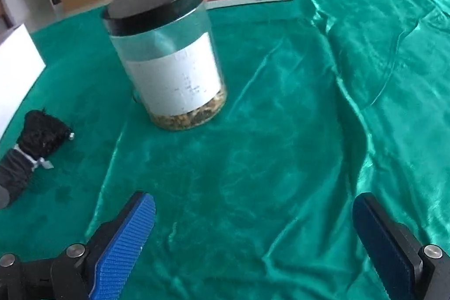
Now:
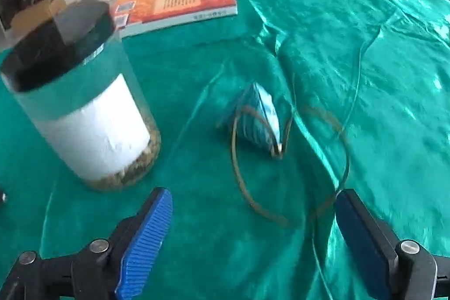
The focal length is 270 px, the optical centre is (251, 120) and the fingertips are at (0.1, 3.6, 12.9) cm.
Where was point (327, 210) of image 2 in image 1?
[360, 153]
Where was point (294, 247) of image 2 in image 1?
[332, 179]
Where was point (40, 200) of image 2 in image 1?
[109, 137]
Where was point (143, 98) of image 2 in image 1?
[217, 57]
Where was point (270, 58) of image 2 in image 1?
[321, 38]
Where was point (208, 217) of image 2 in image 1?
[263, 151]
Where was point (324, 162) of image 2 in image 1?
[360, 119]
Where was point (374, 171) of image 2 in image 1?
[401, 131]
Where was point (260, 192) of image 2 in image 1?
[306, 135]
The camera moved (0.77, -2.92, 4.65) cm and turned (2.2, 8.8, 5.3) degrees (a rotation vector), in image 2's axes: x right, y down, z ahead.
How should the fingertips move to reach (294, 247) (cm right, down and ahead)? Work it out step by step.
Match in image 1: (332, 179)
Lens distortion: too large to triangulate
Depth: about 14.7 cm
Right of the camera: about 2.6 cm
Down from the camera: about 7.5 cm
Offset = (right, down, depth) - fingertips = (2.6, 7.5, 14.7) - (0.1, 3.6, 12.9) = (2.5, 3.9, 1.8) cm
Between the fingers? no
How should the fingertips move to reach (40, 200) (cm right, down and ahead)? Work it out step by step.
Match in image 1: (109, 137)
Lens distortion: too large to triangulate
Depth: about 17.4 cm
Right of the camera: about -18.4 cm
Down from the camera: about 6.9 cm
Offset = (right, down, depth) - fingertips = (-18.4, 6.9, 17.4) - (0.1, 3.6, 12.9) = (-18.5, 3.3, 4.5) cm
Between the fingers? no
